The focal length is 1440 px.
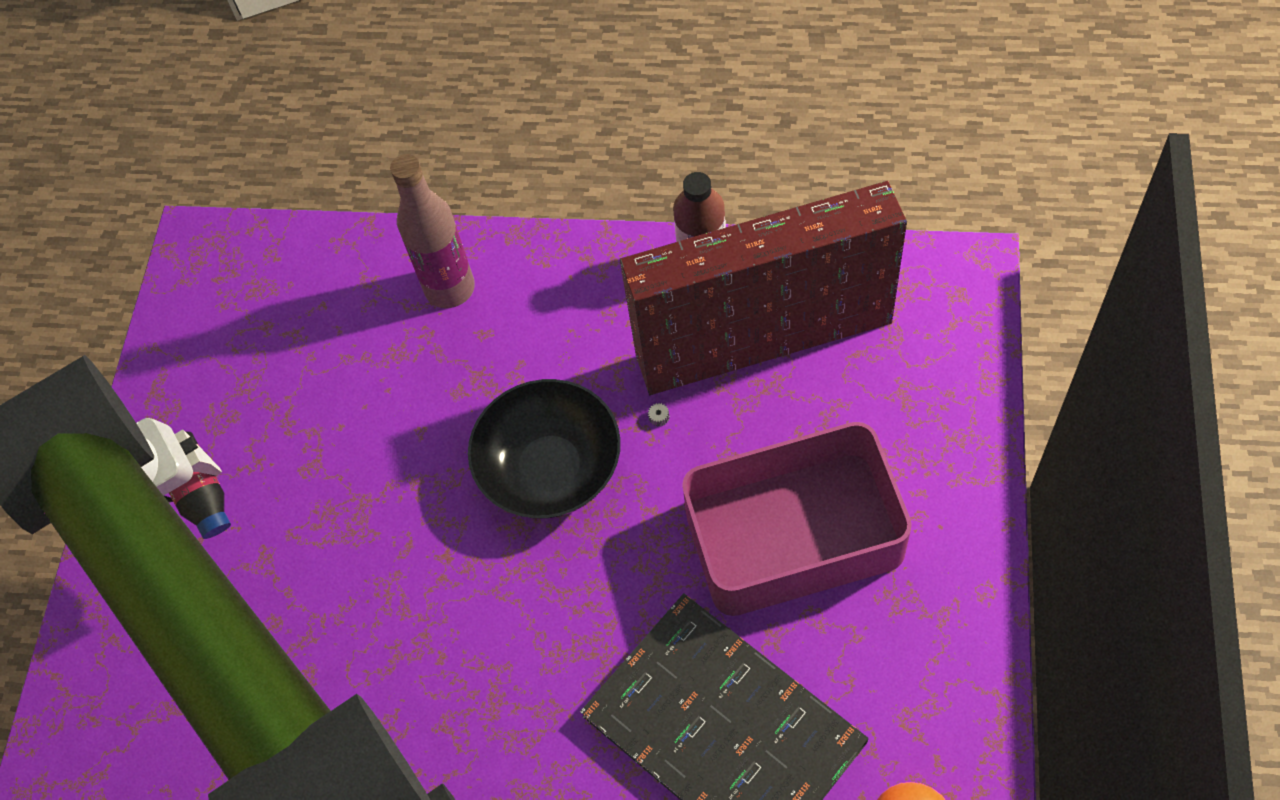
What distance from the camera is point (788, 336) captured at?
1560mm

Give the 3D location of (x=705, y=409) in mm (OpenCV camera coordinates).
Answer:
(71, 10, 1573)

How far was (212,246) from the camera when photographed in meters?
1.726

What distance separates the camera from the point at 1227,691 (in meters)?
1.216

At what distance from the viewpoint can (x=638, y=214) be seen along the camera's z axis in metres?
2.569

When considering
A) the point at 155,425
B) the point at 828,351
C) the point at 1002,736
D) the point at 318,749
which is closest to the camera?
the point at 318,749

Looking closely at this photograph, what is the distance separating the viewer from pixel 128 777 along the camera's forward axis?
143.6 cm

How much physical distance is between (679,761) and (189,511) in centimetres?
53.3

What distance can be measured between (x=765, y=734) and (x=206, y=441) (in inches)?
27.45

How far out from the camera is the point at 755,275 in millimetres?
1433

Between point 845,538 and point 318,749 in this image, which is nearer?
point 318,749

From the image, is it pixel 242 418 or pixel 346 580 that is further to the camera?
pixel 242 418

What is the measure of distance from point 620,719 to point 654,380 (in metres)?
0.368

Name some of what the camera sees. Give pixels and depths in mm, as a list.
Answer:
- bin (796, 518): 1503 mm
- gear (658, 415): 1561 mm

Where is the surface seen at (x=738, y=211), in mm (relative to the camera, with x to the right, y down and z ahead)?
(174, -334, 2555)

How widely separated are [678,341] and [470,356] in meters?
0.264

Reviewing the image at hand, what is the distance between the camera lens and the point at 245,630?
3.187 feet

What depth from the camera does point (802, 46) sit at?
2.715 m
